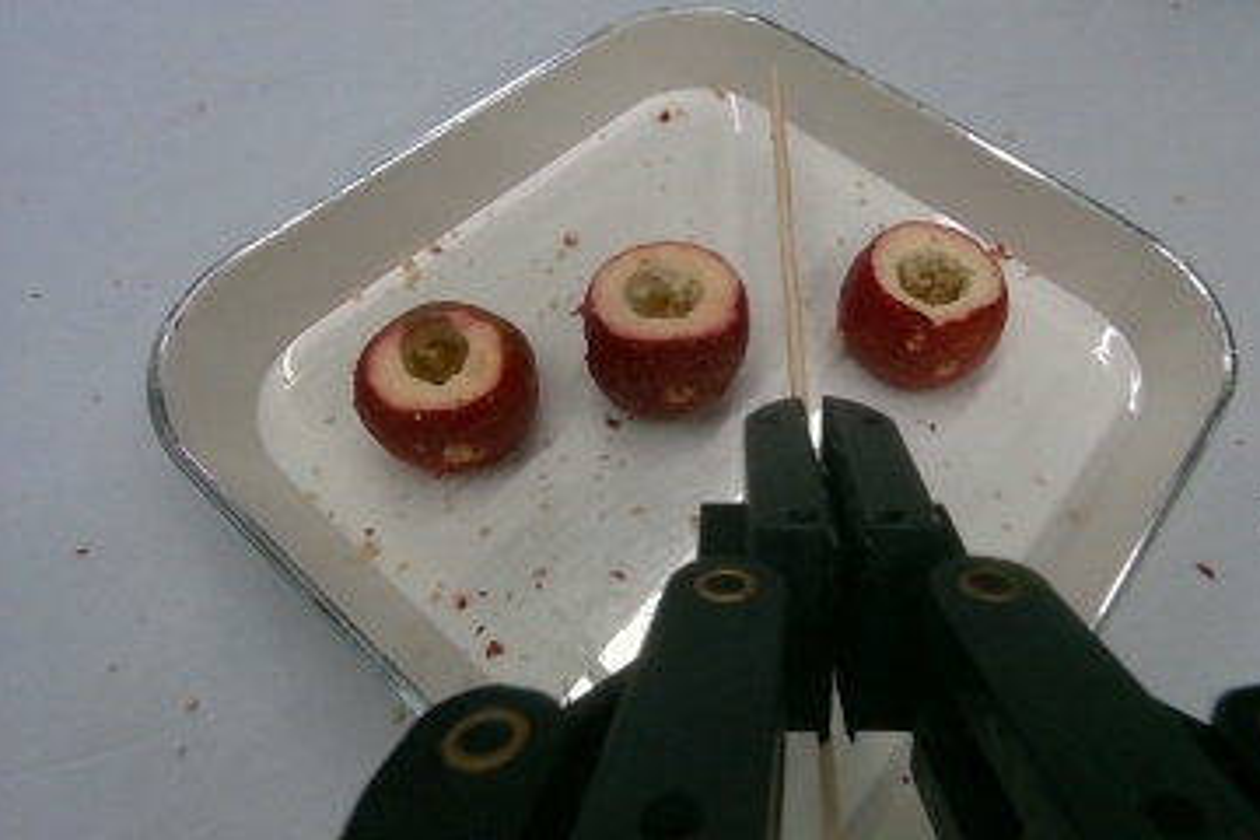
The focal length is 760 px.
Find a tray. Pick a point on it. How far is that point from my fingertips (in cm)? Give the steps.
Where the fingertips would meet: pixel (800, 470), depth ≈ 11.4 cm
Tray: pixel (491, 572), depth ≈ 12.4 cm
Ahead = object depth − fingertip depth = 12.4 − 11.4 = 1.0 cm
Right of the fingertips ≈ -4.9 cm
Down from the fingertips ≈ 1.7 cm
Distance = √(ahead² + right² + down²) = √(1.0² + (-4.9)² + 1.7²) = 5.3 cm
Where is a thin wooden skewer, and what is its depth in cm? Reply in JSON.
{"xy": [778, 96], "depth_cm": 18.1}
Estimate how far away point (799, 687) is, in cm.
7.7
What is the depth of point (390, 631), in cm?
11.3
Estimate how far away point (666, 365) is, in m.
0.125
